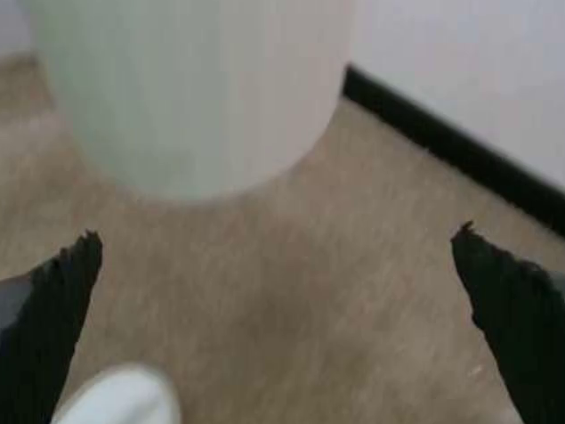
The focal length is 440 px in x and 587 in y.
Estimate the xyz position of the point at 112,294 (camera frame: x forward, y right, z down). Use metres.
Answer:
(0.486, -0.198, 0.072)

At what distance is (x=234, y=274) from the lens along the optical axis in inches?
21.11

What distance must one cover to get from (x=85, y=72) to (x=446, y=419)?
0.420 meters

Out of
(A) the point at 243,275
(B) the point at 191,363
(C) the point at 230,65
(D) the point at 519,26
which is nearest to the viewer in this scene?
(C) the point at 230,65

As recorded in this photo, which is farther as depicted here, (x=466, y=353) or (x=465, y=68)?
(x=465, y=68)

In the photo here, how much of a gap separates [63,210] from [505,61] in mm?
654

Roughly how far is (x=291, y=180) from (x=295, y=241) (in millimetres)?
110

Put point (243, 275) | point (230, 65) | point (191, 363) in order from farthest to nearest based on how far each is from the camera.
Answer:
point (243, 275), point (191, 363), point (230, 65)

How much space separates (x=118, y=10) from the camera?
20.1 centimetres

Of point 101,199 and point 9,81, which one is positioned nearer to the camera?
point 101,199

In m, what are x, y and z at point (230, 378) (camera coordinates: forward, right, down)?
(0.439, -0.054, 0.130)

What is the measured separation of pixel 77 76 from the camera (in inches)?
9.11

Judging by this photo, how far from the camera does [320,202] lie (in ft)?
2.170

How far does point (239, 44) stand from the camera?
8.44 inches

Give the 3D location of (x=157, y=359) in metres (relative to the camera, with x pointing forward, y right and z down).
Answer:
(0.440, -0.132, 0.117)

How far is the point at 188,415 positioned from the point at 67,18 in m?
0.294

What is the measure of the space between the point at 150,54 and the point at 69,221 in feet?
1.346

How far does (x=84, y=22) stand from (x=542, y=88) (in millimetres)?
645

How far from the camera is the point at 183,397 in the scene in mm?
416

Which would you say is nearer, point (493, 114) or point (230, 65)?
point (230, 65)

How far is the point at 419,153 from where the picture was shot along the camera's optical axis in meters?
0.792

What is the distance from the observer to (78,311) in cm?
10.2

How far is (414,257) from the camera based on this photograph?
0.612 meters
